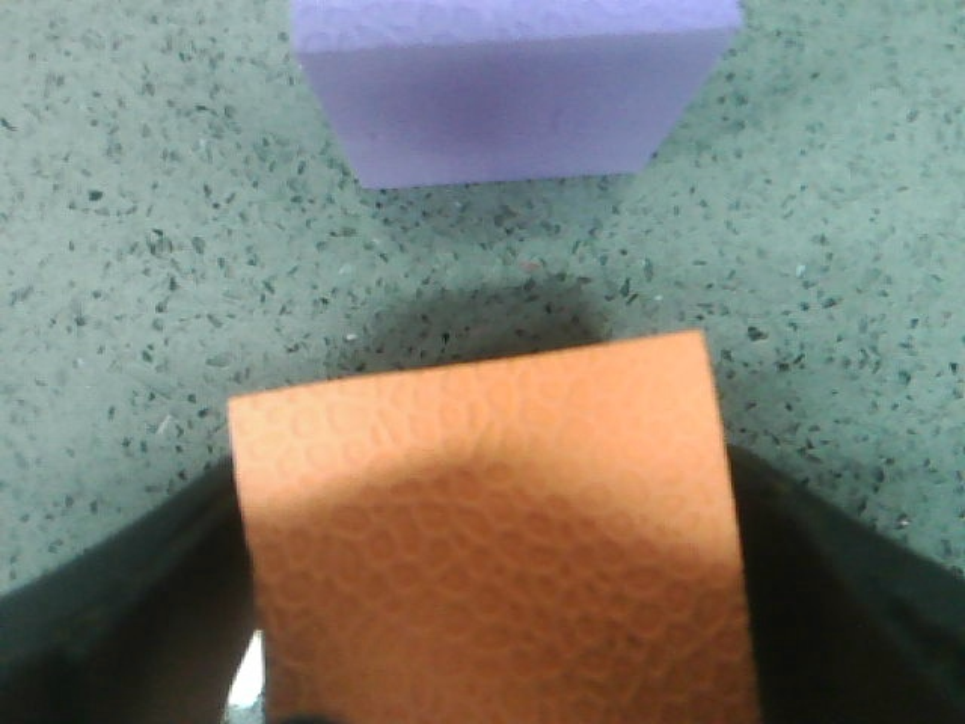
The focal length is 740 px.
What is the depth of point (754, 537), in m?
0.098
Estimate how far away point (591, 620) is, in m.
0.086
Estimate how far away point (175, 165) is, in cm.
15.8
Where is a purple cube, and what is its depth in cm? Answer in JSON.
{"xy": [441, 91], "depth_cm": 11.0}
